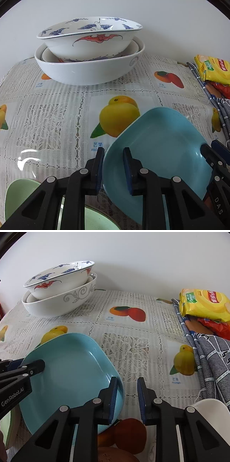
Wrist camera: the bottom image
1. Distance of the point at (128, 259) from camera < 50 centimeters?
Yes.
2. Estimate how far from the lens the lacy fruit-print tabletop @ (134, 347) is. A rough figure will do.
18 centimeters.
3. What's the camera's distance to the point at (77, 306)? A rough figure will do.
21 centimeters.
4. Give me the direct distance from the lacy fruit-print tabletop @ (134, 347) to the point at (128, 259). A rough figure will do.
26 centimeters.
5. From where this photo was taken, how far away is the point at (108, 308)? A rough figure will do.
24 centimeters.
6. Give me the range from the camera to the point at (115, 304). A rough figure will do.
26 centimeters.
